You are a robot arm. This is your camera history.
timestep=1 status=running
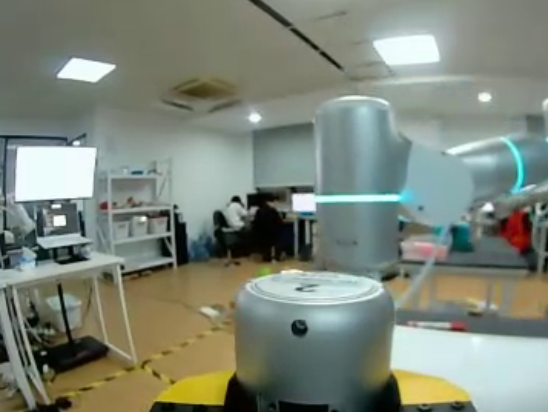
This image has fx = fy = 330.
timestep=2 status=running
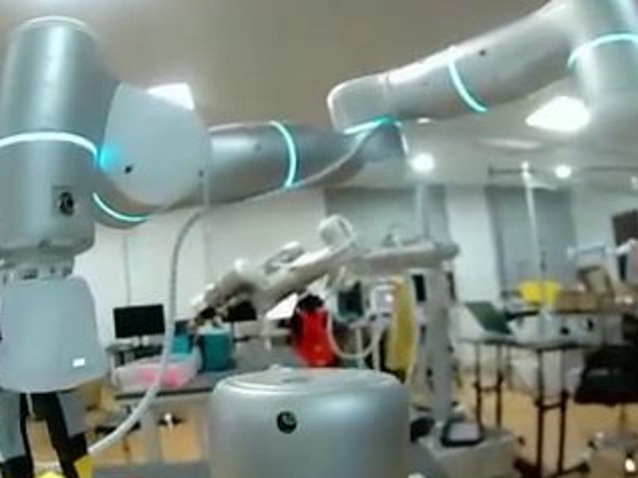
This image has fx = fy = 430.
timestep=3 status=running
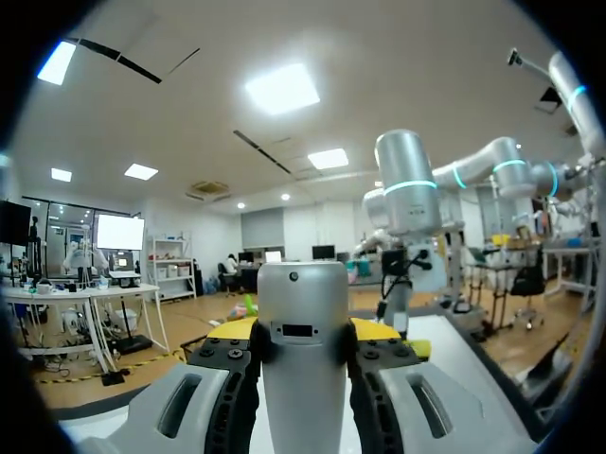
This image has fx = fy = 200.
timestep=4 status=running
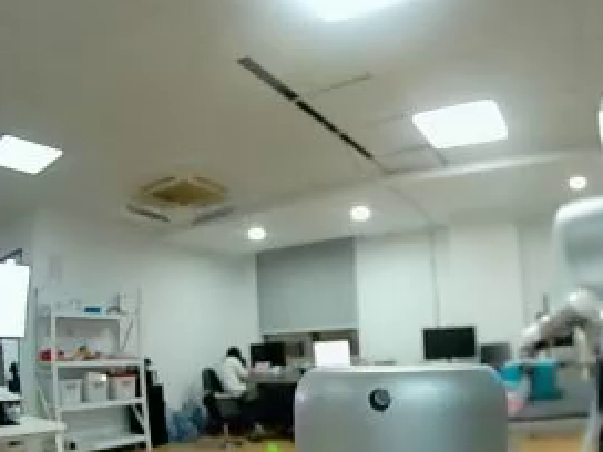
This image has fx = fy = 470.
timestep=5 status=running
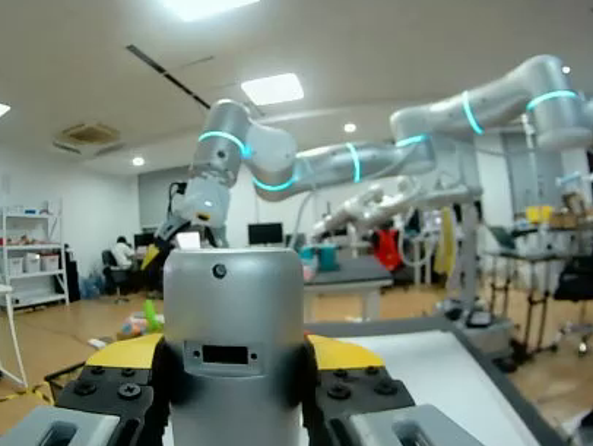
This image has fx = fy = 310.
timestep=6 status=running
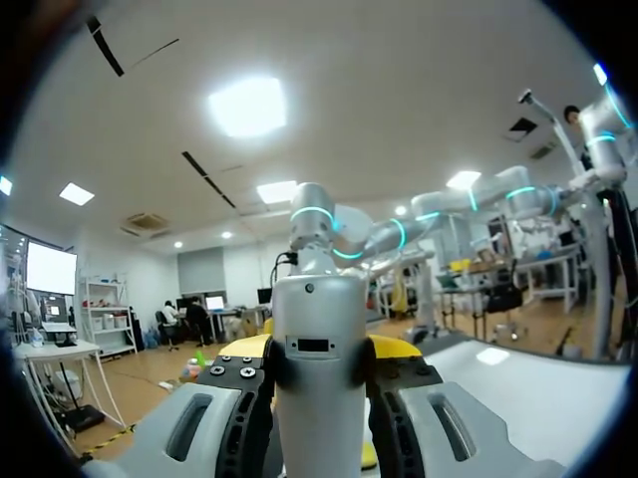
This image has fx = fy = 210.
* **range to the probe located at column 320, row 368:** 0.3 ft.
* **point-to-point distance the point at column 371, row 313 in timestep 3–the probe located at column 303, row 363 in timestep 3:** 2.5 ft.
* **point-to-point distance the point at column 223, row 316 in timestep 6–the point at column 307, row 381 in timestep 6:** 16.4 ft.
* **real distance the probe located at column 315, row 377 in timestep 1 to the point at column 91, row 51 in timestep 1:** 12.1 ft.
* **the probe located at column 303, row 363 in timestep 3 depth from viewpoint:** 0.3 ft.
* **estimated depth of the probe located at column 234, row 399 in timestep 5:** 0.3 ft.
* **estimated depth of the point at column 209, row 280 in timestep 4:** 19.5 ft.
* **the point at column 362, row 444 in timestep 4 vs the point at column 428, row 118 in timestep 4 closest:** The point at column 362, row 444 in timestep 4.
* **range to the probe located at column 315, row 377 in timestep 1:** 0.3 ft.
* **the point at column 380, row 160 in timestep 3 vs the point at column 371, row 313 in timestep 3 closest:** The point at column 380, row 160 in timestep 3.
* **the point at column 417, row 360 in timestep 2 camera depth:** 6.5 ft.
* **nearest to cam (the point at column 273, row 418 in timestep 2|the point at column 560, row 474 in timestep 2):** The point at column 273, row 418 in timestep 2.
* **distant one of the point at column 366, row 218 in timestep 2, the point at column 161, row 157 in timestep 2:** The point at column 366, row 218 in timestep 2.
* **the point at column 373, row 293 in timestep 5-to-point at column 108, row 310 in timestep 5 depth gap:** 6.9 ft.
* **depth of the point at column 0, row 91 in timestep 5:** 6.1 ft.
